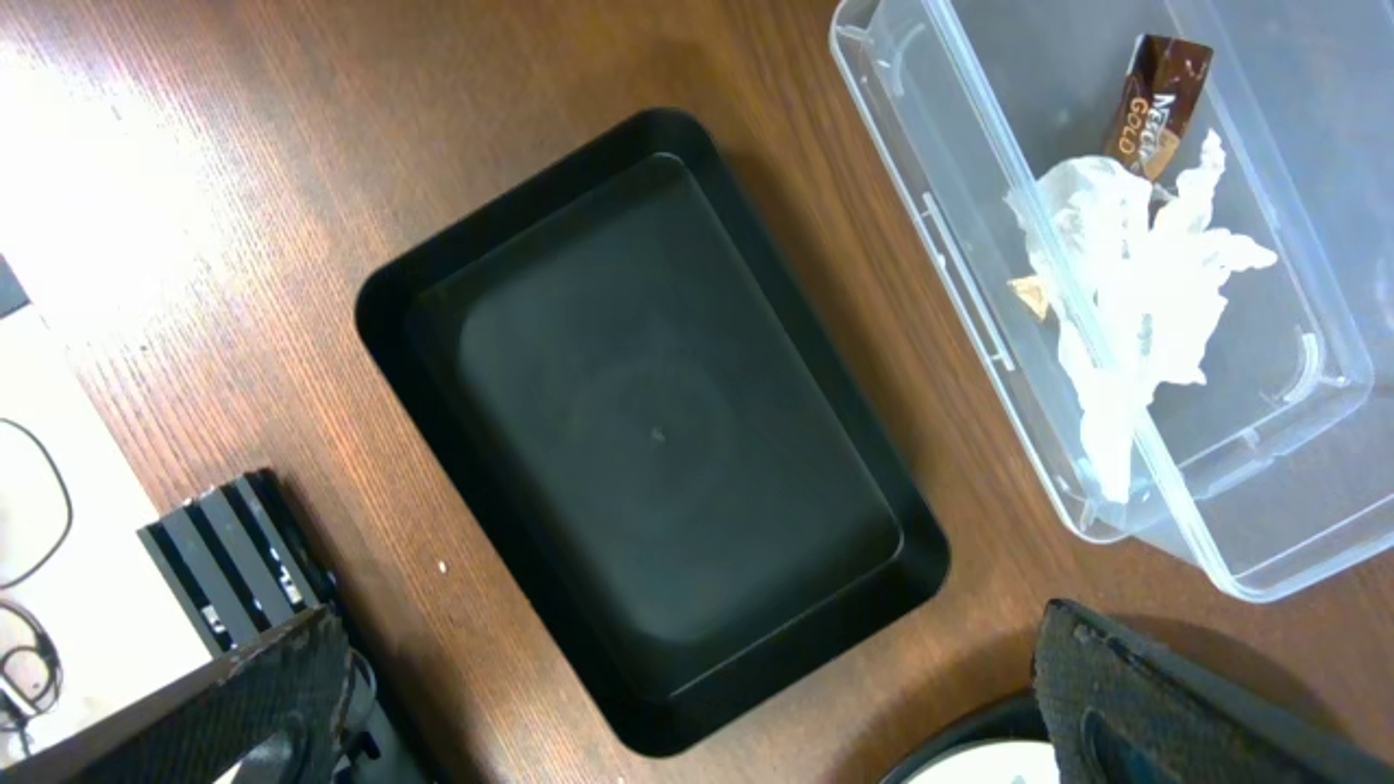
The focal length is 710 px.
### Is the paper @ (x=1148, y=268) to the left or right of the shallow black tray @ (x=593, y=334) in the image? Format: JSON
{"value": "right"}

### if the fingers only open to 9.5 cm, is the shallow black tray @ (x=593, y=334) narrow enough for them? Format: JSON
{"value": false}

